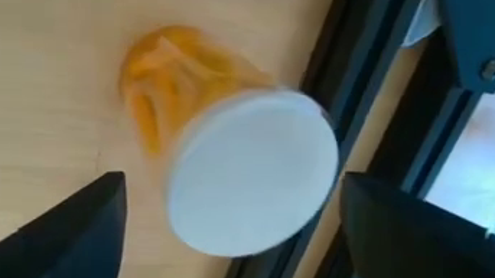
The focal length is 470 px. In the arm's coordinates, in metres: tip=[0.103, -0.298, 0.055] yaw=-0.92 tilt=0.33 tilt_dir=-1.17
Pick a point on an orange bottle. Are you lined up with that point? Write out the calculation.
Orange bottle: at (218, 160)
Spot straight below the gripper: (228, 200)
Error right in the picture ~ -0.004 m
Error up in the picture ~ 0.012 m
Picture right, in the arm's axes = (cos(yaw), sin(yaw)) = (cos(-0.92), sin(-0.92)) = (0.606, -0.796)
Picture up, in the arm's axes = (-sin(yaw), cos(yaw)) = (0.796, 0.606)
Move = error right * picture right + error up * picture up = -0.004 * (0.606, -0.796) + 0.012 * (0.796, 0.606) = (0.007, 0.010) m
Goal = tip + move = (0.103, -0.298) + (0.007, 0.010) = (0.110, -0.288) m
Distance to move = sqrt(0.007**2 + 0.010**2) = 0.012 m
Lined up (within 0.02 m)? 0.012 < 0.02, so yes
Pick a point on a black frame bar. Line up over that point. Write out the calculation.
Black frame bar: at (377, 51)
Spot straight below the gripper: (228, 200)
Error right in the picture ~ 0.077 m
Error up in the picture ~ 0.015 m
Picture right, in the arm's axes = (cos(yaw), sin(yaw)) = (cos(-0.92), sin(-0.92)) = (0.606, -0.796)
Picture up, in the arm's axes = (-sin(yaw), cos(yaw)) = (0.796, 0.606)
Move = error right * picture right + error up * picture up = 0.077 * (0.606, -0.796) + 0.015 * (0.796, 0.606) = (0.059, -0.052) m
Goal = tip + move = (0.103, -0.298) + (0.059, -0.052) = (0.162, -0.350) m
Distance to move = sqrt(0.059**2 + (-0.052)**2) = 0.079 m
Lined up before moving (within 0.02 m)? 0.079 >= 0.02, so no
